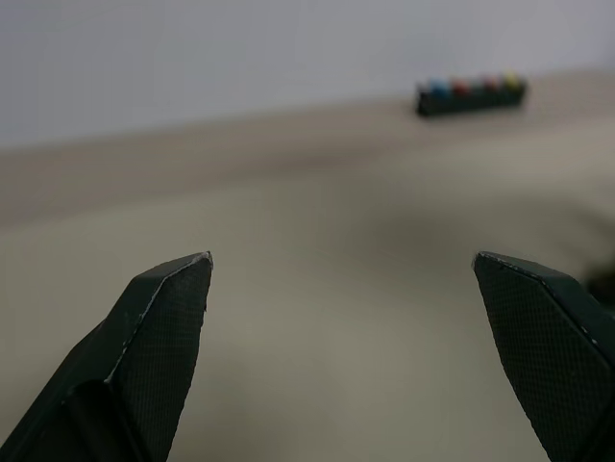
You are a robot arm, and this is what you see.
What is the depth separation between the spot at (555, 388) and the spot at (497, 320), the farther of the two? Use centimeters. Format: JSON
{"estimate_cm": 2.3}
What is the depth separation between the spot at (597, 439) and the spot at (517, 330), the farther of the two? Use centimeters. Format: JSON
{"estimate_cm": 2.0}
what depth is the spot at (143, 285) at
Use centimeters. Format: JSON
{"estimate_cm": 7.3}
Less than 10 centimeters from the camera: is that where the spot at (172, 290) is? Format: JSON
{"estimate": true}
How far is the spot at (584, 297) from where the picture was taken? Use centimeters. Format: JSON
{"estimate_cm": 6.9}
